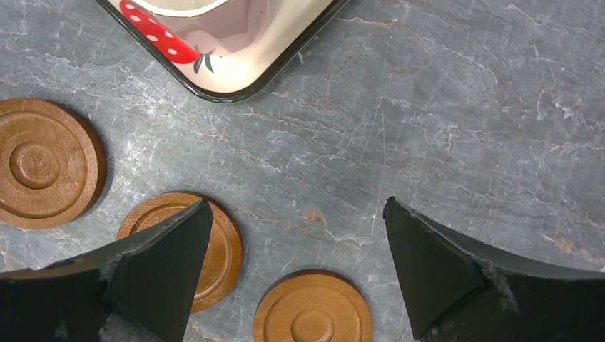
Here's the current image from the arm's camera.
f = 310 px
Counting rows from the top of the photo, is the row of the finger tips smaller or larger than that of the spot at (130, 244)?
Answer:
The row number is smaller for the finger tips.
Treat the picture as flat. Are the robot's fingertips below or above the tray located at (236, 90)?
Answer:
The robot's fingertips appear below the tray located at (236, 90) in the picture.
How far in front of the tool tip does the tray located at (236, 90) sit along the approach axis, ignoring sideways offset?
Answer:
13.2cm more.
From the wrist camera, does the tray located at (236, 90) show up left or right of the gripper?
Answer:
The answer is left.
